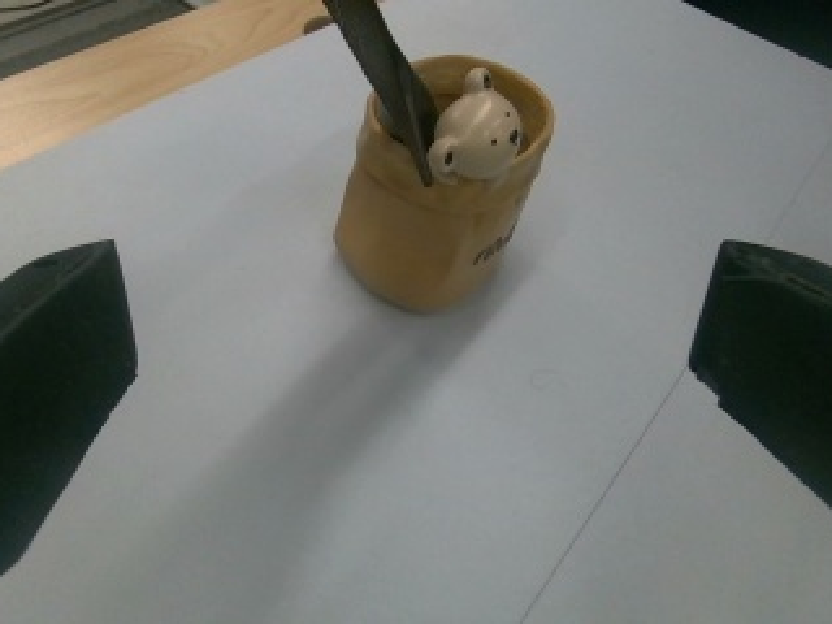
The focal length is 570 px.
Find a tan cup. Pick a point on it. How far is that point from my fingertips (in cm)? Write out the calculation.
Where the fingertips would meet: pixel (402, 287), depth ≈ 10.8 cm
Tan cup: pixel (419, 237), depth ≈ 21.7 cm
Ahead = object depth - fingertip depth = 21.7 - 10.8 = 10.9 cm
Right of the fingertips ≈ 1.2 cm
Down from the fingertips ≈ -2.4 cm
Total distance = √(ahead² + right² + down²) = √(10.9² + 1.2² + (-2.4)²) = 11.2 cm
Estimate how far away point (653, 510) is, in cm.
21.2
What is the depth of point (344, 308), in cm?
25.0
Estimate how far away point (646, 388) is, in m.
0.244
